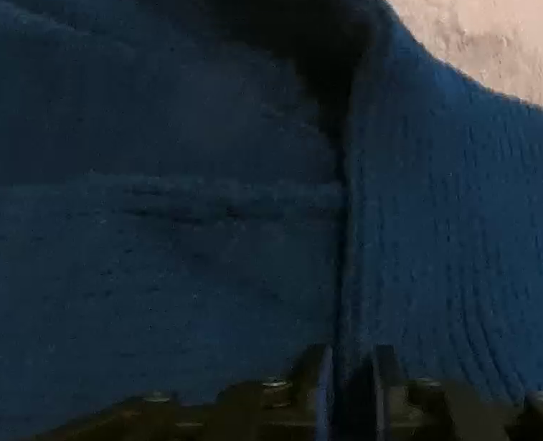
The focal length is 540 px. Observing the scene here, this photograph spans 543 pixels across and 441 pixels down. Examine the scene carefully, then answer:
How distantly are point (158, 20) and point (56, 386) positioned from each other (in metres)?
0.125

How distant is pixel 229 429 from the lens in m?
0.085

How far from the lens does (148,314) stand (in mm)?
146

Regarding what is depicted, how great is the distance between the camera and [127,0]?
0.175 m

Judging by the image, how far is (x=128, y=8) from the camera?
17.4 centimetres

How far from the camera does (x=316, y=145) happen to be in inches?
7.11

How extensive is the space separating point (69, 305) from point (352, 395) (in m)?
0.083

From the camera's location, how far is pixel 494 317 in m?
0.170

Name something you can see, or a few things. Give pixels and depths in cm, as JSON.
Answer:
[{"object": "dark blue knitted sweater", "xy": [148, 201], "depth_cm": 15.6}]

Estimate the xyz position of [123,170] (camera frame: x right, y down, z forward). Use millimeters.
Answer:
(-45, -15, 158)

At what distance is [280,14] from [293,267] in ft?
0.312

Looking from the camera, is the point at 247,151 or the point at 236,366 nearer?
the point at 236,366

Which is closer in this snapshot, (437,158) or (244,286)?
(244,286)

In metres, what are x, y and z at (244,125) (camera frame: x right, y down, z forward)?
(-0.009, -0.031, 0.177)

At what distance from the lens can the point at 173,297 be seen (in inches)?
5.92

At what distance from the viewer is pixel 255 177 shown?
170 mm

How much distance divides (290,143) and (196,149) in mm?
33
